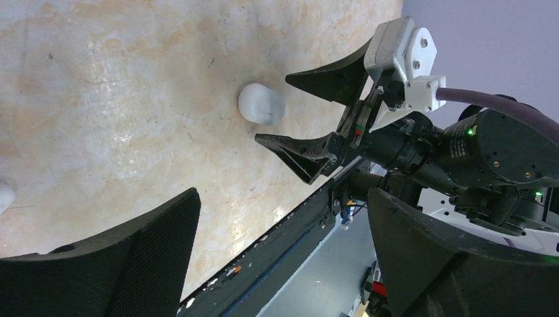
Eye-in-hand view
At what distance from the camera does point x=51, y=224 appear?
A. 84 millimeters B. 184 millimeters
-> B
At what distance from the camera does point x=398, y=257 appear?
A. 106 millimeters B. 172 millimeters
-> A
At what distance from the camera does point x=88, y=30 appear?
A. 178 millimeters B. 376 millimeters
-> A
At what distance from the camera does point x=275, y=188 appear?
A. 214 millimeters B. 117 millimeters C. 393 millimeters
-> C
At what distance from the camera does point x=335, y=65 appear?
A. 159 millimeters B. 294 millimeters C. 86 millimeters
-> B
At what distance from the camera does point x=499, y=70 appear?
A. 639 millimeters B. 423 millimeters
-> A
